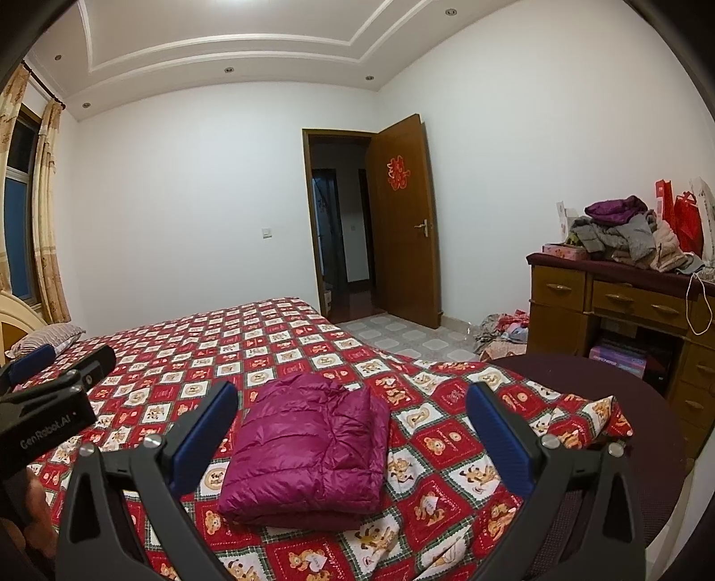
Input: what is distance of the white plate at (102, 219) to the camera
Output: I can't see the white plate here.
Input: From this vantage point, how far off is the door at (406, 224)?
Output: 249 centimeters
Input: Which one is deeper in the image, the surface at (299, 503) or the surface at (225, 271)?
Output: the surface at (225, 271)
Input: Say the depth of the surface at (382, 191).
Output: 271 centimeters
